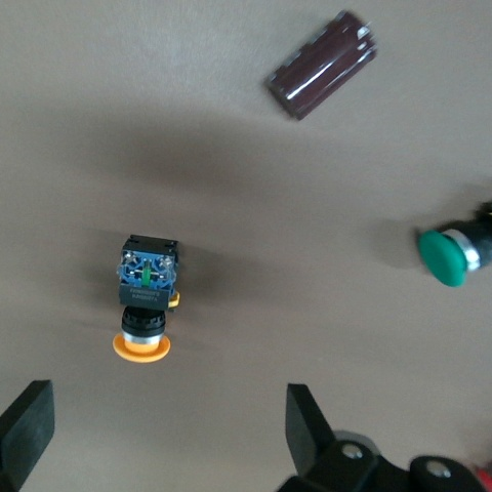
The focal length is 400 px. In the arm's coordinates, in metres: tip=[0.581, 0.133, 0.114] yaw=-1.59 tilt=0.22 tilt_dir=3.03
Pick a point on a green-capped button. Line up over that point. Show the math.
Green-capped button: at (463, 251)
Going straight down, the gripper lands at: (185, 277)
Gap right in the picture ≈ 0.168 m
Gap up in the picture ≈ 0.029 m
Picture right, in the arm's axes = (cos(yaw), sin(yaw)) = (cos(-1.59), sin(-1.59)) = (-0.019, -1.000)
Picture up, in the arm's axes = (-sin(yaw), cos(yaw)) = (1.000, -0.019)
Move = gap right × picture right + gap up × picture up = 0.168 × (-0.019, -1.000) + 0.029 × (1.000, -0.019) = (0.026, -0.169) m
Goal = tip + move = (0.581, 0.133) + (0.026, -0.169) = (0.607, -0.036) m
Distance to move = √(0.026² + (-0.169)²) = 0.171 m
Already lined up (within 0.02 m)? 0.171 ≥ 0.02, so no
